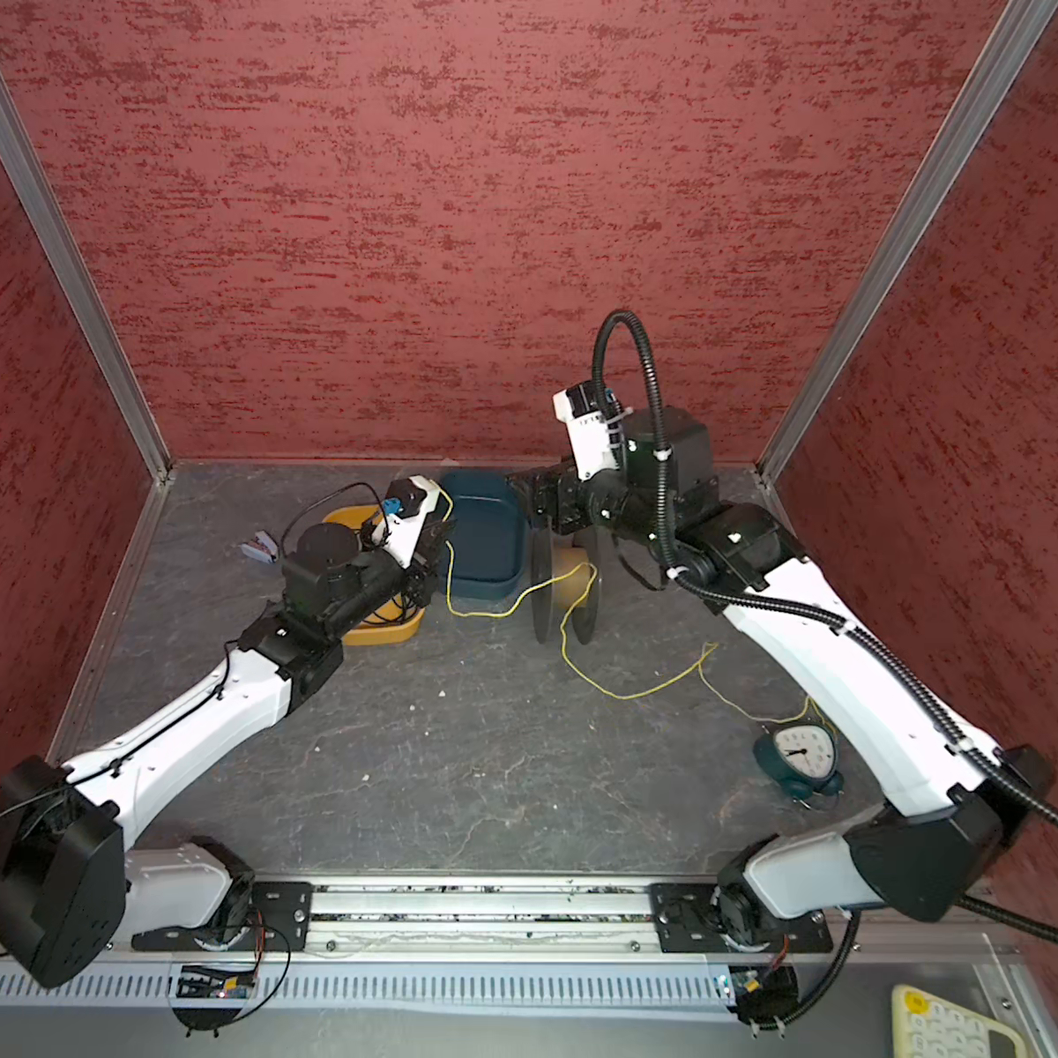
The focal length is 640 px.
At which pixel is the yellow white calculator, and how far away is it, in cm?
(924, 1024), 67.7 cm
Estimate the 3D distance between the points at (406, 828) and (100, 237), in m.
0.935
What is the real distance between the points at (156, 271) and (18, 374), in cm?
25.3
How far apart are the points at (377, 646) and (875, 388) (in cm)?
86.4
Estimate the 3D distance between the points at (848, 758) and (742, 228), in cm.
75.8
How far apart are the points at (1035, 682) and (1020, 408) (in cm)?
31.3
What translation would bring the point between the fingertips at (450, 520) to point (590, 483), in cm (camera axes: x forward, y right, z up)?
-13.2, 13.3, 3.5
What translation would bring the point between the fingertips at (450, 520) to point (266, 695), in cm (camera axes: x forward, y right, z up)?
-20.7, -16.3, -15.1
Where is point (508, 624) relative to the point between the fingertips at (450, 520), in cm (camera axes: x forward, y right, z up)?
24.9, 9.5, -16.2
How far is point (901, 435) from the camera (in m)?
0.928
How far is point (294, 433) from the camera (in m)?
1.229
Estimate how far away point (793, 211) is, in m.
0.889
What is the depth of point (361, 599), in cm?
65.3
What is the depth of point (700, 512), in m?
0.538
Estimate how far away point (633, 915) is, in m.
0.771
